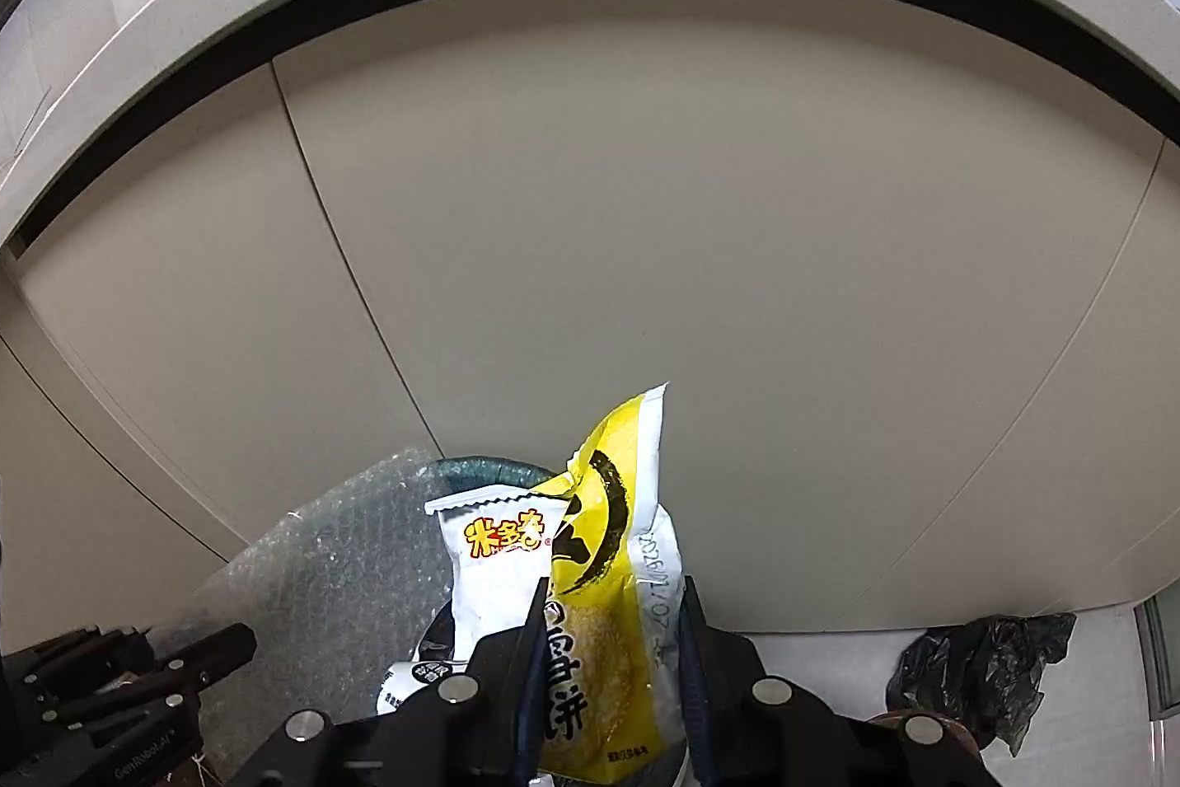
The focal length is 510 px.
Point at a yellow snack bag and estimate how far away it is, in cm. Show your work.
Location: (614, 588)
Opposite edges: (549, 587), (681, 583)
Size in pixels = √((681 − 549)² + (587 − 583)²) = 132 px
Real size ≈ 2.9 cm
Depth = focal length × real size ÷ size in pixels = 510 × 2.9 ÷ 132 = 11.2 cm
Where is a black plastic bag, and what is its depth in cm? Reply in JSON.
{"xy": [976, 674], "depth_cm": 54.1}
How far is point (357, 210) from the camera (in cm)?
18.5
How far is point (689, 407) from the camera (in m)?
0.28
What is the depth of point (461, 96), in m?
0.14
